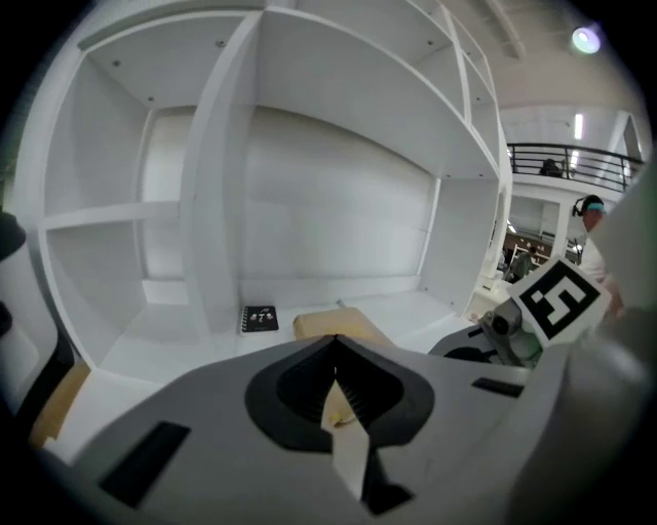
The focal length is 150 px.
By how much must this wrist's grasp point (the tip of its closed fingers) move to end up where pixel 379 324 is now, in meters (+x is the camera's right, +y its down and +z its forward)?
(0.122, 0.119, 0.276)

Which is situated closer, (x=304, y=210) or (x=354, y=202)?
(x=304, y=210)

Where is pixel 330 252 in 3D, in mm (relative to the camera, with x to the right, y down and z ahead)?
(-2, -23, 467)

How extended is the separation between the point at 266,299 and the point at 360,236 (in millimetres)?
344

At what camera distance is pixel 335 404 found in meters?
0.156

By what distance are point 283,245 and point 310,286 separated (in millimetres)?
141

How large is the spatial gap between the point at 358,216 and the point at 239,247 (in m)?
0.352

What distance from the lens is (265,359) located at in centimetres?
6.6

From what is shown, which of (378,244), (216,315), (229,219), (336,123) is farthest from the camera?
(378,244)

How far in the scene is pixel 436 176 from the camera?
52.7 centimetres

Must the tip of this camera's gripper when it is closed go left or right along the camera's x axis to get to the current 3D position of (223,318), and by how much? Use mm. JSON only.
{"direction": "left", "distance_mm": 192}

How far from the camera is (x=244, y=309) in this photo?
36.2 centimetres

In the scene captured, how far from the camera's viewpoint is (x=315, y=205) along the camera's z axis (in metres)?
0.409

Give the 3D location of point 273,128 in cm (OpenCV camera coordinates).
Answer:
(-14.0, -32.6, 30.0)

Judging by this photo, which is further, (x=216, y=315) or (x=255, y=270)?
(x=255, y=270)

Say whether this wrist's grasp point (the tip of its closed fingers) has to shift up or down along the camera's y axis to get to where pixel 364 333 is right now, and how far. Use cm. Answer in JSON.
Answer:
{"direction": "down", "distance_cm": 9.7}

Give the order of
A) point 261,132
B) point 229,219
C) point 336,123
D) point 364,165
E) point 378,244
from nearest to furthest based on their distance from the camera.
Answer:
point 229,219
point 261,132
point 336,123
point 364,165
point 378,244

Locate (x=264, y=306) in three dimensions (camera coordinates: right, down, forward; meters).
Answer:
(-0.181, 0.125, 0.395)

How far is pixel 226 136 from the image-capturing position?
0.138 meters

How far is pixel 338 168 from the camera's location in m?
0.397

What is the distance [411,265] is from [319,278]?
423mm

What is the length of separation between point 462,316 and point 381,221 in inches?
18.63

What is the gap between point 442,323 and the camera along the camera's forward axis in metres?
0.423

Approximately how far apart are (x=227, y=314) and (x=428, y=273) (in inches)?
28.13

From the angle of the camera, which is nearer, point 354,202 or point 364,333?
point 364,333

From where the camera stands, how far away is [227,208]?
0.211 m

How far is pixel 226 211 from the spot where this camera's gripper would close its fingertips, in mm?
234
